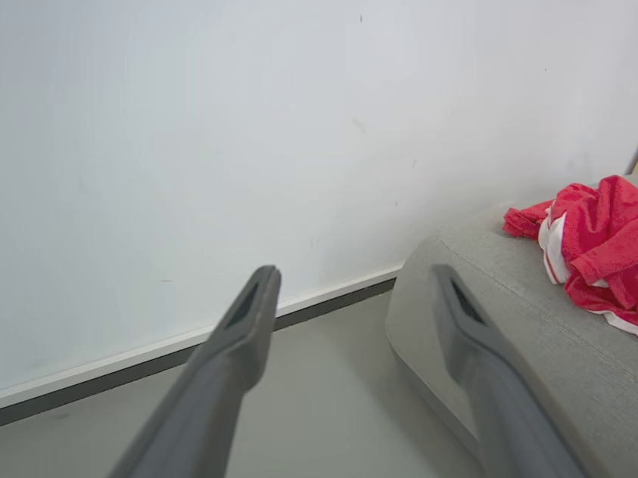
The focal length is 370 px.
From where the picture was taken, the point at (x=474, y=476) is about 0.554 meters away.
In this image, the depth of the point at (x=5, y=339) is roughly 0.546 meters.
For the point at (x=328, y=308) versus the point at (x=162, y=148), the deeper object is the point at (x=328, y=308).
The z-distance from the camera to the point at (x=634, y=204) is 0.385 meters.
